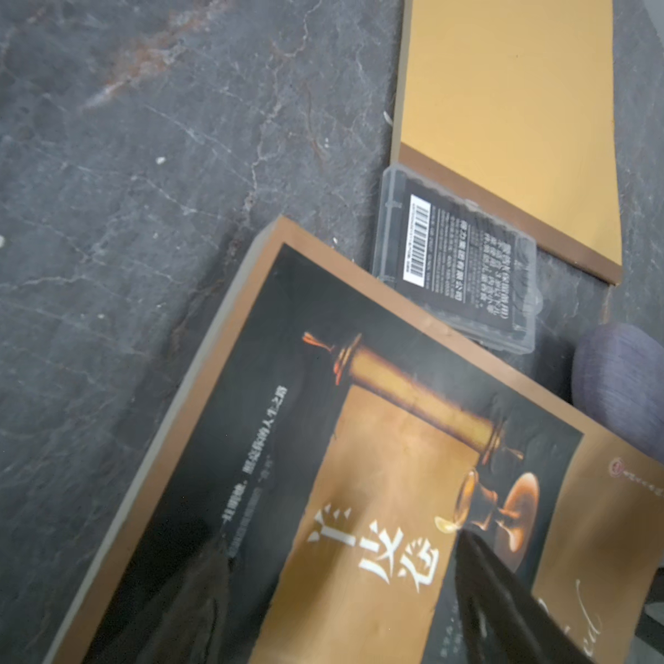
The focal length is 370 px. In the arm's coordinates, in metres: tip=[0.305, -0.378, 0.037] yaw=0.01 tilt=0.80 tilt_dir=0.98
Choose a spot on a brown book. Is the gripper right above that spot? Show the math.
Brown book: at (353, 436)
Where the gripper would land: (318, 528)
Error right in the picture ≈ 0.010 m
Error up in the picture ≈ 0.024 m
Picture right, in the arm's axes = (cos(yaw), sin(yaw)) = (cos(0.01), sin(0.01)) = (1.000, 0.010)
Picture up, in the arm's axes = (-sin(yaw), cos(yaw)) = (-0.010, 1.000)
Move = error right × picture right + error up × picture up = 0.010 × (1.000, 0.010) + 0.024 × (-0.010, 1.000) = (0.010, 0.024) m
New position = tip + move = (0.305, -0.378) + (0.010, 0.024) = (0.315, -0.354) m
Distance to move = √(0.010² + 0.024²) = 0.026 m
Lined up (within 0.02 m)? 0.026 ≥ 0.02, so no
